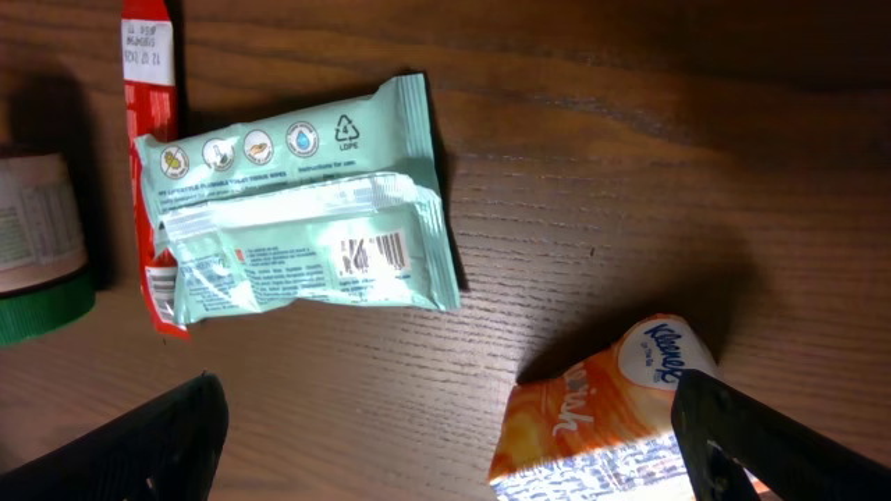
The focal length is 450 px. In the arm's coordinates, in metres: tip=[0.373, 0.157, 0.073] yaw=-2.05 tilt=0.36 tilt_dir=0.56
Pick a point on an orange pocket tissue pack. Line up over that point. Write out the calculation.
Orange pocket tissue pack: at (586, 450)
Spot straight below the gripper: (510, 288)
Error right in the picture ≈ 0.031 m
Error up in the picture ≈ -0.027 m
Picture right, in the arm's axes = (cos(yaw), sin(yaw)) = (cos(-2.05), sin(-2.05)) = (-0.461, -0.887)
Picture up, in the arm's axes = (-sin(yaw), cos(yaw)) = (0.887, -0.461)
Move = error right · picture right + error up · picture up = 0.031 · (-0.461, -0.887) + (-0.027) · (0.887, -0.461) = (-0.038, -0.015) m
New position = tip + move = (0.373, 0.157) + (-0.038, -0.015) = (0.335, 0.142) m
Length of the move = √((-0.038)² + (-0.015)²) = 0.041 m
Lined up before the move (within 0.02 m)? 0.041 ≥ 0.02, so no
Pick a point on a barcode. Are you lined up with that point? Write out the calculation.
Barcode: at (376, 252)
Spot straight below the gripper: (510, 288)
Error right in the picture ≈ -0.047 m
Error up in the picture ≈ 0.015 m
Picture right, in the arm's axes = (cos(yaw), sin(yaw)) = (cos(-2.05), sin(-2.05)) = (-0.461, -0.887)
Picture up, in the arm's axes = (-sin(yaw), cos(yaw)) = (0.887, -0.461)
Move = error right · picture right + error up · picture up = -0.047 · (-0.461, -0.887) + 0.015 · (0.887, -0.461) = (0.035, 0.035) m
New position = tip + move = (0.373, 0.157) + (0.035, 0.035) = (0.408, 0.192) m
Length of the move = √(0.035² + 0.035²) = 0.049 m
Lined up (within 0.02 m)? 0.049 ≥ 0.02, so no
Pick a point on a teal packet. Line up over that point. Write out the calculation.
Teal packet: at (338, 241)
Spot straight below the gripper: (510, 288)
Error right in the picture ≈ -0.061 m
Error up in the picture ≈ 0.018 m
Picture right, in the arm's axes = (cos(yaw), sin(yaw)) = (cos(-2.05), sin(-2.05)) = (-0.461, -0.887)
Picture up, in the arm's axes = (-sin(yaw), cos(yaw)) = (0.887, -0.461)
Move = error right · picture right + error up · picture up = -0.061 · (-0.461, -0.887) + 0.018 · (0.887, -0.461) = (0.044, 0.046) m
New position = tip + move = (0.373, 0.157) + (0.044, 0.046) = (0.417, 0.203) m
Length of the move = √(0.044² + 0.046²) = 0.064 m
Lined up before the move (within 0.02 m)? 0.064 ≥ 0.02, so no
